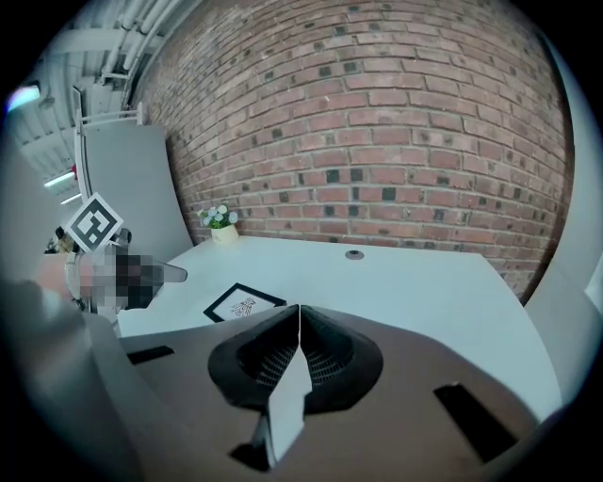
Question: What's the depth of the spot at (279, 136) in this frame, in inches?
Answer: 17 in, roughly.

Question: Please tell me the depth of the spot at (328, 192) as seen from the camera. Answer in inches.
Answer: Somewhere near 18 in.

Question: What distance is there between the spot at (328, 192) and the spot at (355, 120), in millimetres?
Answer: Approximately 238 mm.

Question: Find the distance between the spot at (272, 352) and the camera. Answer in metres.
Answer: Roughly 0.07 m from the viewpoint.

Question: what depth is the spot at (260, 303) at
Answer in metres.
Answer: Looks like 0.27 m.

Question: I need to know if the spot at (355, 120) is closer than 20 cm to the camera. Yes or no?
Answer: no

